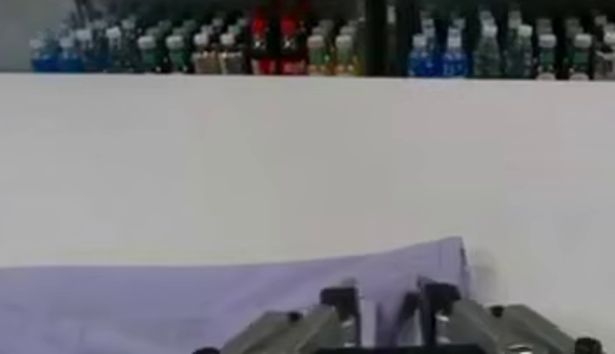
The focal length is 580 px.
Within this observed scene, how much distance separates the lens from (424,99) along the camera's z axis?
55.0cm

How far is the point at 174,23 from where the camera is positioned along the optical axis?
5.393 ft

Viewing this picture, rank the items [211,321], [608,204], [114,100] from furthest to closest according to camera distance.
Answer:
[114,100], [608,204], [211,321]

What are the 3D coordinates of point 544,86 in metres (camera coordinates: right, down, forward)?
(0.231, -0.089, 0.545)

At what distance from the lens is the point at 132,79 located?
66.2cm

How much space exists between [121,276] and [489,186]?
0.256 meters

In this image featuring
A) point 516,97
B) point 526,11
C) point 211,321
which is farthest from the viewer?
point 526,11

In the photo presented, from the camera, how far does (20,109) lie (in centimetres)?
62.6

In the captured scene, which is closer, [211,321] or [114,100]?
[211,321]

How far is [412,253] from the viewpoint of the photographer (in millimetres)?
342

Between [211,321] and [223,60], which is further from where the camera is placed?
[223,60]

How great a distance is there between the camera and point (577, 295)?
1.022ft

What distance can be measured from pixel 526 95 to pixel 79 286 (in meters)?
0.407

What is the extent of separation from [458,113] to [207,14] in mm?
1292

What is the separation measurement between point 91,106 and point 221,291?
1.110 feet

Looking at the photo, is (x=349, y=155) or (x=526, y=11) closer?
(x=349, y=155)

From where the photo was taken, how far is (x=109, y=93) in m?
0.639

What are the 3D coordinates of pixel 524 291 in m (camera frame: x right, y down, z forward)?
(0.126, 0.067, 0.320)

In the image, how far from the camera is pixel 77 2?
1.822m

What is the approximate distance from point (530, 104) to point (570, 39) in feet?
3.077

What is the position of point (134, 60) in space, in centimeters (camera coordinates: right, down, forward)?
(-42.9, -29.2, 157.3)

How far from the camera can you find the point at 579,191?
1.299 feet

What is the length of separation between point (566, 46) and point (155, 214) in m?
1.215
